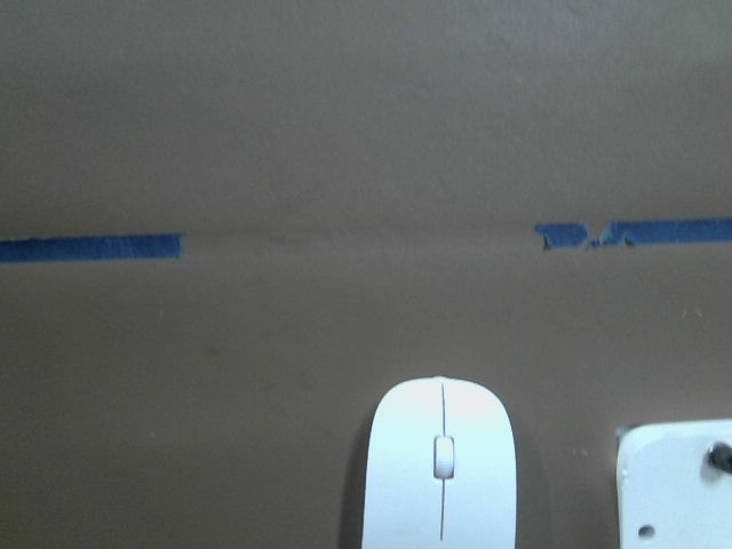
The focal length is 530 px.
[request] camera to the spot at pixel (x=519, y=492) distance pls
[reply] 21.9 cm
[request] Tell me if the spot at pixel (x=472, y=386) is beyond 40 cm from the camera.
[reply] No
[request] How far away does the spot at pixel (x=45, y=284) sit from the point where this was shot?
[reply] 21.3 cm
[request] So how far away from us is the spot at pixel (x=204, y=309) in this picture?
[reply] 21.5 cm
